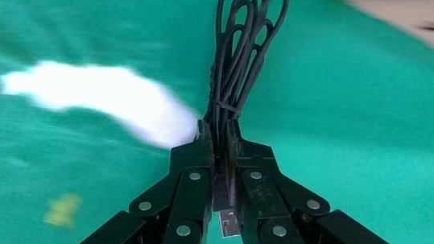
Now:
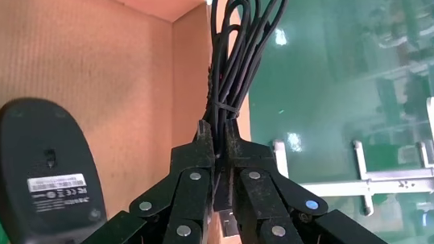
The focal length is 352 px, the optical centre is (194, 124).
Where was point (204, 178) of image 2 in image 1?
on the gripper
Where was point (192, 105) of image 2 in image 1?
out of view
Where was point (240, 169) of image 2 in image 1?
on the gripper
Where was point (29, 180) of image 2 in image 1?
out of view
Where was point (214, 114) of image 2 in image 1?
on the gripper
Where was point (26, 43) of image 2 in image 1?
out of view
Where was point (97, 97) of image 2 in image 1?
out of view
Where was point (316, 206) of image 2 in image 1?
on the gripper
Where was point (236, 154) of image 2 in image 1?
on the gripper
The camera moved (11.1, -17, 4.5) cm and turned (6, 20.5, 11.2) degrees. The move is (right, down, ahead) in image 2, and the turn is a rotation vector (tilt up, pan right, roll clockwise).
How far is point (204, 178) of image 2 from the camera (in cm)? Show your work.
Same point in image 1: it moves with the camera, so can't triangulate
Estimated depth ≈ 11.4 cm
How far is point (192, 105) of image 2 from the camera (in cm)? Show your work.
Same point in image 1: out of view, so can't triangulate
Estimated depth ≈ 32.7 cm
